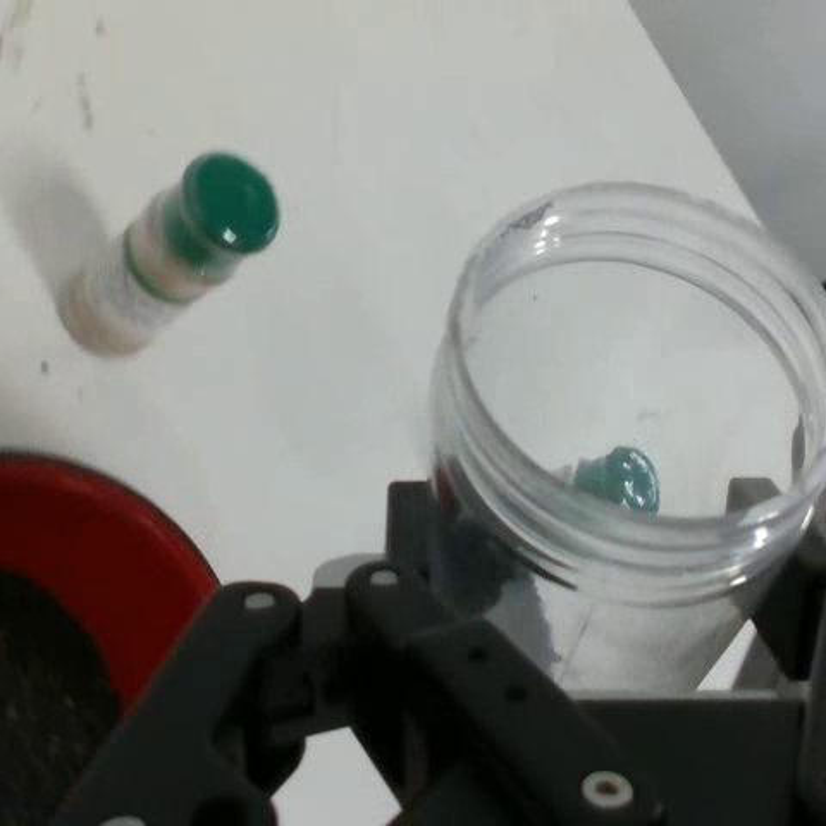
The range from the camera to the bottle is 355 millimetres.
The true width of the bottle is 35 millimetres.
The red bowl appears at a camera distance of 342 millimetres.
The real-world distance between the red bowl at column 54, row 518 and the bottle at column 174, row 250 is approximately 98 millimetres.
